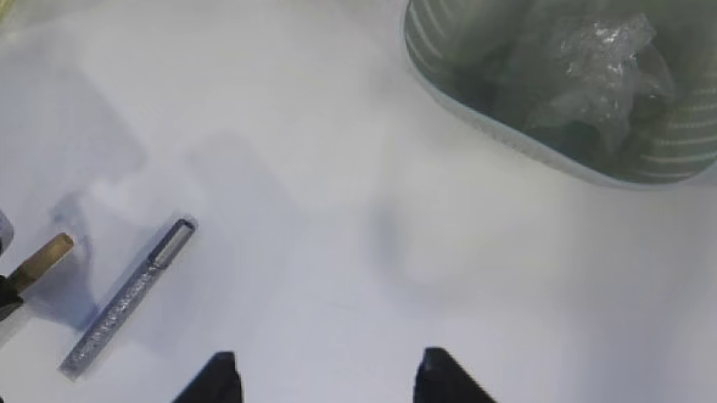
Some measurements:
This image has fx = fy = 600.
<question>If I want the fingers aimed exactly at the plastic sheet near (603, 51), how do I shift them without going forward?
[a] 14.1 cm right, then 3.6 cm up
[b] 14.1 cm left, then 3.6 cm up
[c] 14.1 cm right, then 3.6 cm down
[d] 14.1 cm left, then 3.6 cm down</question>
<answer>a</answer>
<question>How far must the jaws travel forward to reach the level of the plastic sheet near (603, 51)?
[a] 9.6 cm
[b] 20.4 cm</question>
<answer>b</answer>
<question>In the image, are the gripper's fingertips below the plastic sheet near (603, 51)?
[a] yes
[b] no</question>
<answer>a</answer>
